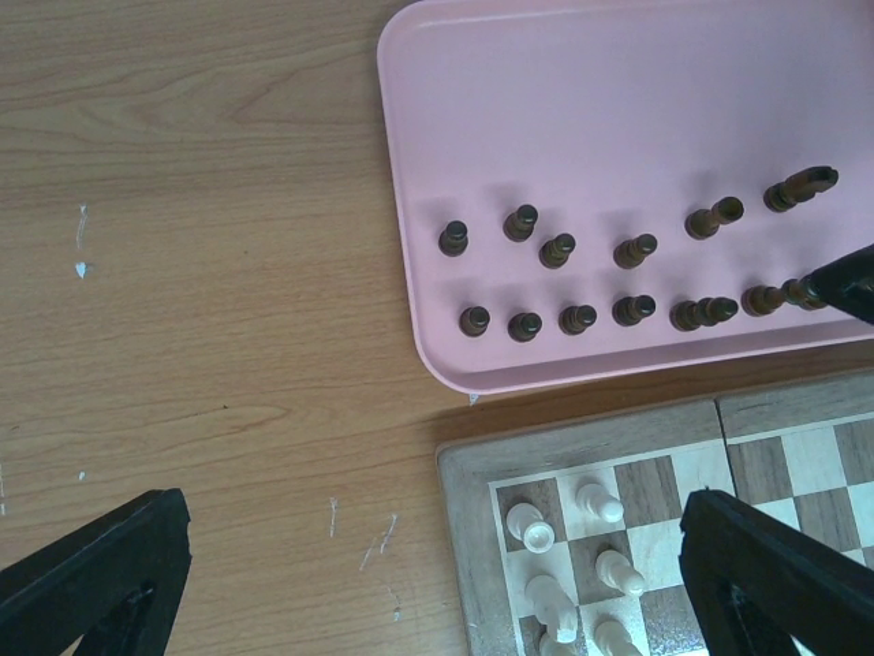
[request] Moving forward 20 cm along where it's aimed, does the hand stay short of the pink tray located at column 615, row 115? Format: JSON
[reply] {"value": true}
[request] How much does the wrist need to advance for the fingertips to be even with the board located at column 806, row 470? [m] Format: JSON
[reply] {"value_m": 0.141}
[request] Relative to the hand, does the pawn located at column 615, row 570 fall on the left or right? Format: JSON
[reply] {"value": "right"}
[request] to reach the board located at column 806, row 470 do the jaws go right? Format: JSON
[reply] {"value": true}
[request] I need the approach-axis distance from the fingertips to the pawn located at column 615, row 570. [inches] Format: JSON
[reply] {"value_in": 4.0}
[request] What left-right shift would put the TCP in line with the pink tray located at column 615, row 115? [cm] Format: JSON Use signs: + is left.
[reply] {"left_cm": -10.3}
